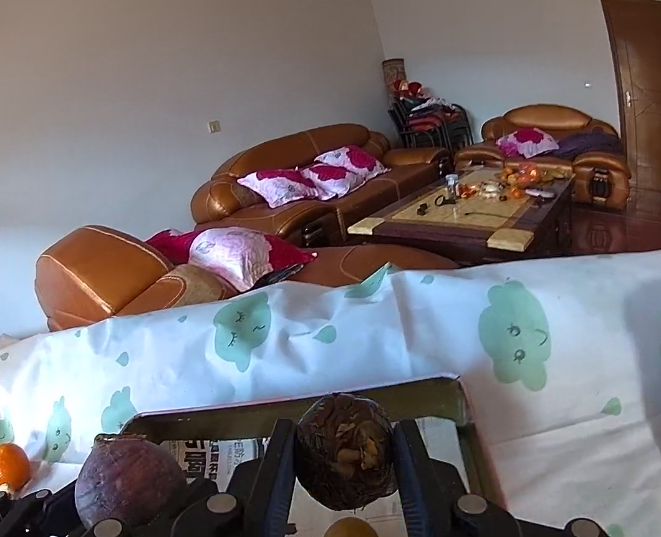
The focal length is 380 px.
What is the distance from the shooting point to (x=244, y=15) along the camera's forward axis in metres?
2.732

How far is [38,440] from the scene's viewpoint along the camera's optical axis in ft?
0.850

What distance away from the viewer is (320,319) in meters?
0.245

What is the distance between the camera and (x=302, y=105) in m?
3.316

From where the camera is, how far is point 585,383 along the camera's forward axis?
179 millimetres

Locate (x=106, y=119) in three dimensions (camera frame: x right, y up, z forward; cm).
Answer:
(-143.6, 102.9, 205.9)

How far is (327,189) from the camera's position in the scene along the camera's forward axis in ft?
8.317

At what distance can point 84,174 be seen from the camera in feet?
6.542

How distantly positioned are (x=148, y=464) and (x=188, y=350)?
13.4 cm

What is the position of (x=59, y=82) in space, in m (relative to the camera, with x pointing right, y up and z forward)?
(-1.684, 1.265, 1.759)

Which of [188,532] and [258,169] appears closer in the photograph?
[188,532]

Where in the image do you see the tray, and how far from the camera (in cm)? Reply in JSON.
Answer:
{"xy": [469, 432], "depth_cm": 18.2}

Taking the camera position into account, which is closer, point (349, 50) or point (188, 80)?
point (188, 80)

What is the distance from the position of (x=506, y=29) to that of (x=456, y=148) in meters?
1.551

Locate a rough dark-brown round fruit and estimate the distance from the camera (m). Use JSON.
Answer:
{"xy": [345, 451], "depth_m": 0.099}

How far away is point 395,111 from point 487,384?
4.162 metres

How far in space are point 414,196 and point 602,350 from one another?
183.8cm

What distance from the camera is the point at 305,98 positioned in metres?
3.323

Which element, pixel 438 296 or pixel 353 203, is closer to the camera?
pixel 438 296
